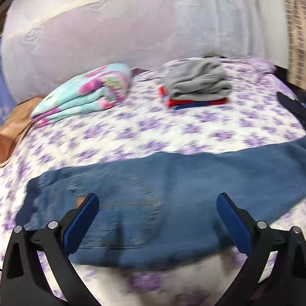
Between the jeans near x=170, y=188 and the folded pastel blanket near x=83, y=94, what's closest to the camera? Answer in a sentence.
The jeans are closest.
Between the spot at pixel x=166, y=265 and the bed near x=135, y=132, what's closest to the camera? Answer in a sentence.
The spot at pixel x=166, y=265 is closest.
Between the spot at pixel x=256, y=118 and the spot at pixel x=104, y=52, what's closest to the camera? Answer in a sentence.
The spot at pixel x=256, y=118 is closest.
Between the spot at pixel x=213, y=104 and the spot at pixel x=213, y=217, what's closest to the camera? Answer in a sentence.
The spot at pixel x=213, y=217 is closest.
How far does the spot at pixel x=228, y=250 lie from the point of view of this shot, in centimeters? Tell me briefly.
12.6 cm.
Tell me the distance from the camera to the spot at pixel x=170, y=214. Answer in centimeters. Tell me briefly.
Approximately 15.3 cm.
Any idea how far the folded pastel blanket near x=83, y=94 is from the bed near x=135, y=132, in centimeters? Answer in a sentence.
It comes to 30.1 cm.
